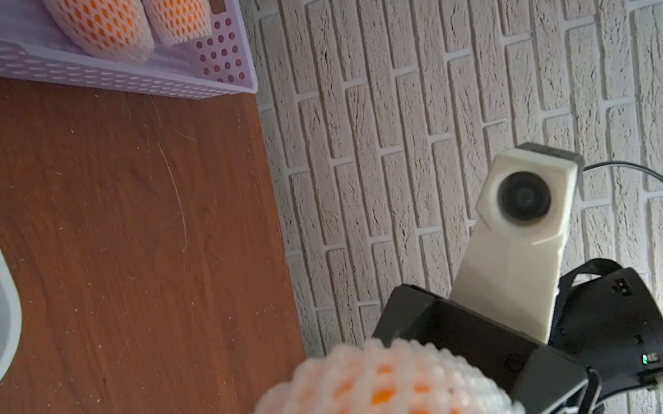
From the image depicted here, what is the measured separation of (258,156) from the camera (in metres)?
0.649

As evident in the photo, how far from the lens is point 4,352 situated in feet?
0.721

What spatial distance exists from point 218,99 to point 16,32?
0.824 feet

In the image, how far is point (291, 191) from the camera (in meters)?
0.734

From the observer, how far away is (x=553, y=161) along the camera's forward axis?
0.158 metres

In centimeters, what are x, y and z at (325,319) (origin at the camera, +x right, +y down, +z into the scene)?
(-0.7, 21.0, 74.1)

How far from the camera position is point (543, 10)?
569mm

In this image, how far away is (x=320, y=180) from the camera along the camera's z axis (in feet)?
2.342

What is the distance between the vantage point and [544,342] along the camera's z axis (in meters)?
0.150

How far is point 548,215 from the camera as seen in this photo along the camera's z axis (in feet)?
0.503

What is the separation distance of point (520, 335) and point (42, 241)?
0.343 metres

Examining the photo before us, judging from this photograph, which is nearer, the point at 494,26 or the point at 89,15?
the point at 89,15

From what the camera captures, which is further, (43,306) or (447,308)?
(43,306)

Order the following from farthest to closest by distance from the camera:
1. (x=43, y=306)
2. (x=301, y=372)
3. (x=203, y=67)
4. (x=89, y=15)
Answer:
(x=203, y=67)
(x=89, y=15)
(x=43, y=306)
(x=301, y=372)

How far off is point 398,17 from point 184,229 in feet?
1.505

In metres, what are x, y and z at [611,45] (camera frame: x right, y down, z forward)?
(0.424, -0.228, 0.541)

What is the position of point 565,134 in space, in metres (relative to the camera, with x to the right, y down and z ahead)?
(0.376, -0.108, 0.570)

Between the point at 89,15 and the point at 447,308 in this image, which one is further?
the point at 89,15

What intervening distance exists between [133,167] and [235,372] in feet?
0.858

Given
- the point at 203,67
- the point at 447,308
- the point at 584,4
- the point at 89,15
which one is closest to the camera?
the point at 447,308

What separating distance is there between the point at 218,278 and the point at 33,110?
0.242 metres

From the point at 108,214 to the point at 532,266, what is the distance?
36.1 cm

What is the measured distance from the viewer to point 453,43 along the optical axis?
616 mm
